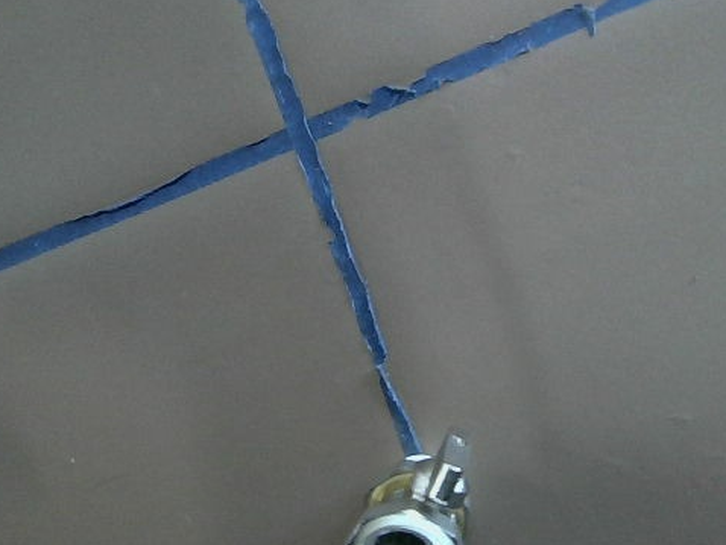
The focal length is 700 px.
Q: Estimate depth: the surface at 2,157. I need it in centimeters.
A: The range from the camera to the surface at 2,157 is 33.0 cm.
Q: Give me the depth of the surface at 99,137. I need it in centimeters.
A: The surface at 99,137 is at a depth of 32.1 cm.
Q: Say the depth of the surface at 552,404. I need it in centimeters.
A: Along the camera's viewing axis, the surface at 552,404 is 29.1 cm out.
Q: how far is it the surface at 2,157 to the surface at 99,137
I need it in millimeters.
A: The vector from the surface at 2,157 to the surface at 99,137 has a length of 50 mm.
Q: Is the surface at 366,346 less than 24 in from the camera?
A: Yes.
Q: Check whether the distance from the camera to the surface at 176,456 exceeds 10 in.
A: Yes.
